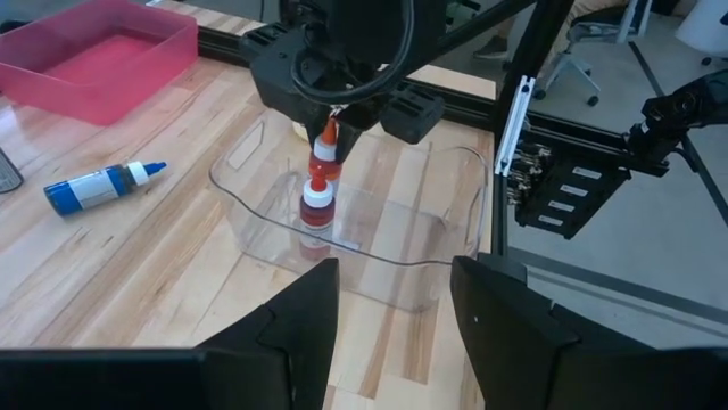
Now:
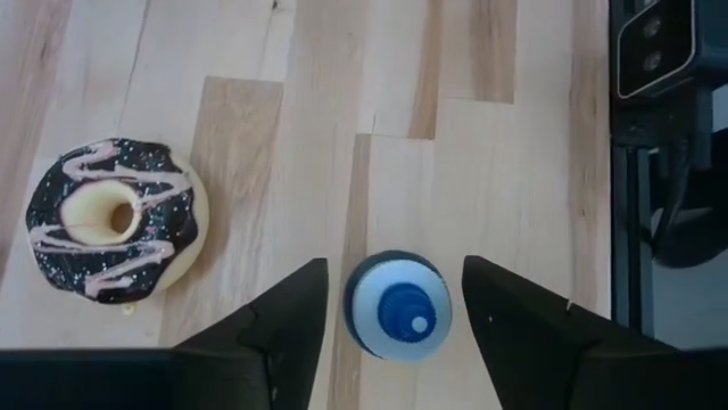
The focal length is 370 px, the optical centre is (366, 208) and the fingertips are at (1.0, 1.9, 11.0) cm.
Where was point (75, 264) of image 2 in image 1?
out of view
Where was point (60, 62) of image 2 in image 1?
[165, 299]
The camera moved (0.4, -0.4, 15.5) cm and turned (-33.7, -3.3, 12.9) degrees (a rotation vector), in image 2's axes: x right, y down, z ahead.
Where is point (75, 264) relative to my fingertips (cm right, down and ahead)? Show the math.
Same point in image 1: out of view, so can't triangulate
Depth ≈ 16.5 cm
Right of the camera ≈ -13.2 cm
Down from the camera ≈ 2.5 cm
From the fingertips = (right, down, depth) − fingertips = (-13.2, 2.5, 16.5) − (1.0, 1.9, 11.0) = (-14.2, 0.6, 5.5) cm
Between the fingers? no
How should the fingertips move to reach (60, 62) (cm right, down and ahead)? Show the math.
Same point in image 1: (165, 299)
Lens distortion: small
Without the rotation = (165, 299) rotated by (33.7, 3.3, -12.9) degrees = (192, 117)
Shift in x = 192 − 60 = 132 px
Pixels from centre = 192 − 366 = -174 px
Depth = (focal length × move right − pixels from centre × move ahead) / shift = (370 × 0.4 − (-174) × 15.5) / 132 = (148 − (-2697)) / 132 = 2845 / 132 = 21.6 cm
Right of the camera ≈ -18.1 cm
Down from the camera ≈ -8.7 cm
From the fingertips = (right, down, depth) − fingertips = (-18.1, -8.7, 21.6) − (1.0, 1.9, 11.0) = (-19.1, -10.6, 10.6) cm
Between the fingers? no
